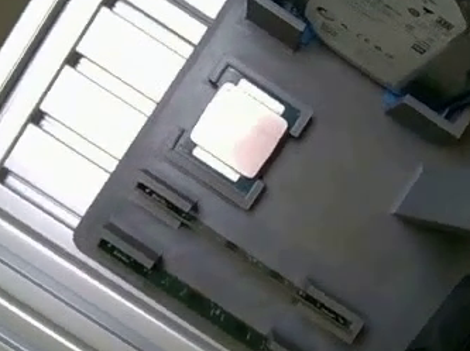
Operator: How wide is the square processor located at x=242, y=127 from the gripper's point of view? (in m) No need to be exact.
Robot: For the square processor located at x=242, y=127, the width is 0.04 metres.
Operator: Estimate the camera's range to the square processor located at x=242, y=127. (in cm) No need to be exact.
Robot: The range from the camera to the square processor located at x=242, y=127 is 30 centimetres.
